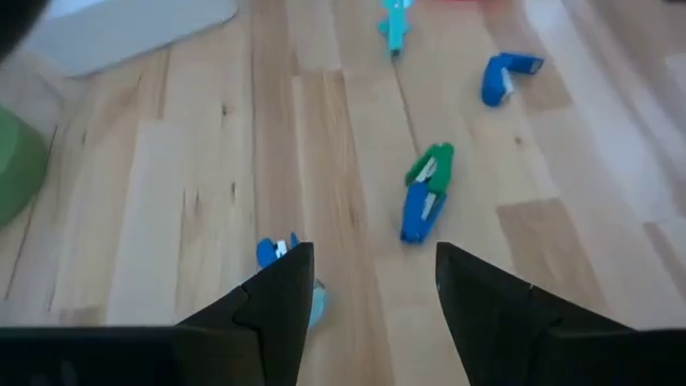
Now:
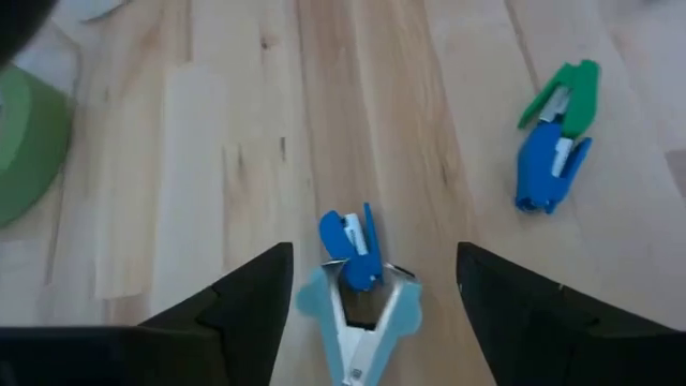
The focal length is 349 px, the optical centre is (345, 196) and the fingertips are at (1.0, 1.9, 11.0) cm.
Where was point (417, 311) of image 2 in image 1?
[320, 308]
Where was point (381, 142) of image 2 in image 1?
[308, 191]
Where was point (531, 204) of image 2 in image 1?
[406, 238]
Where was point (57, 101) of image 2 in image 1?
[38, 140]
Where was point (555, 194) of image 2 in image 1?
[423, 231]
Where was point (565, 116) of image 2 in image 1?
[431, 178]
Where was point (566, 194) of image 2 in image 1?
[429, 232]
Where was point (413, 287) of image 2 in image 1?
[320, 293]
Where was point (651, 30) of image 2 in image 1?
[490, 127]
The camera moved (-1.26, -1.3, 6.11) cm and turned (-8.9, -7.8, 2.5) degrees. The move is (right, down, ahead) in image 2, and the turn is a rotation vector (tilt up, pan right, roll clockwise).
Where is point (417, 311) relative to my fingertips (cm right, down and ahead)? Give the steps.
Same point in image 1: (320, 308)
Lens distortion: small
Without the rotation = (320, 308) rotated by (8.9, 7.8, -2.5) degrees = (371, 250)
Disparity in y = 250 − 311 = -61 px
Pixels from centre = 250 − 196 = 54 px
Depth = (focal length × move down − pixels from centre × move ahead) / disparity = (349 × (-1.3) − 54 × 6.11) / (-61) = (-453.7 − 329.94) / (-61) = -783.64 / (-61) = 12.8 cm
Right of the camera = (x − centre x) × depth / focal length = (417 − 345) × 12.8 / 349 = 2.6 cm
Down from the camera = (y − centre y) × depth / focal length = (311 − 196) × 12.8 / 349 = 4.2 cm
Offset = (right, down, depth) − fingertips = (2.6, 4.2, 12.8) − (1.0, 1.9, 11.0) = (1.6, 2.3, 1.8) cm
Would closing now pinch that exact spot? no
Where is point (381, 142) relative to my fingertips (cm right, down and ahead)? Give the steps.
Same point in image 1: (308, 191)
Lens distortion: small
Without the rotation = (308, 191) rotated by (8.9, 7.8, -2.5) degrees = (354, 137)
Disparity in x = 354 − 381 = -27 px
Pixels from centre = 354 − 345 = 9 px
Depth = (focal length × move right − pixels from centre × move ahead) / disparity = (349 × (-1.26) − 9 × 6.11) / (-27) = (-439.74 − 54.99) / (-27) = -494.73 / (-27) = 18.3 cm
Right of the camera = (x − centre x) × depth / focal length = (381 − 345) × 18.3 / 349 = 1.9 cm
Down from the camera = (y − centre y) × depth / focal length = (142 − 196) × 18.3 / 349 = -2.8 cm
Offset = (right, down, depth) − fingertips = (1.9, -2.8, 18.3) − (1.0, 1.9, 11.0) = (0.9, -4.7, 7.3) cm
Would closing now pinch that exact spot? no
